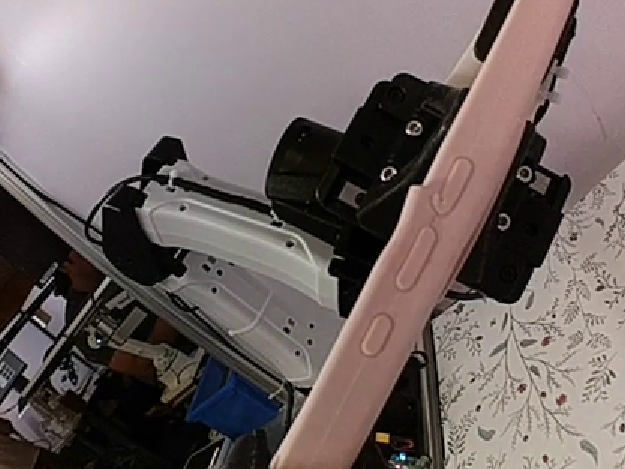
Relative to the camera, pixel [150, 457] sits at a depth of 323.4 cm.
The range from the camera to pixel [487, 319] is 60.7 cm.
The camera's distance to pixel [315, 14] is greater than its distance to pixel [487, 450] by 12.2 cm.
From the viewpoint of this photo, pixel [6, 90] is 67.6 cm away.
From the camera, pixel [382, 51] is more distant than pixel [372, 339] by 51.5 cm.
The vector from pixel [150, 457] to pixel [315, 14] has a length of 341.5 cm.
distance from pixel [6, 90] to pixel [487, 450] is roughly 81.2 cm
